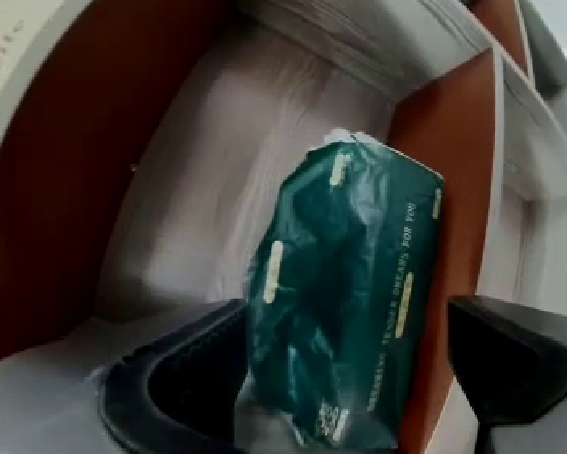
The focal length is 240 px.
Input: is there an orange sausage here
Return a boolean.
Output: false
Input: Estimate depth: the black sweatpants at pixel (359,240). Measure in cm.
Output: black sweatpants not visible
Input: Tell me the distance from the viewpoint to the spot at pixel (440,124). Measure in cm.
Output: roughly 15.1 centimetres
Input: Point to the pack, then give the depth in cm.
Output: (340,285), 11.8 centimetres
Input: What's the distance to the spot at pixel (318,42) from the camera position? Measure in cm.
Output: roughly 18.7 centimetres
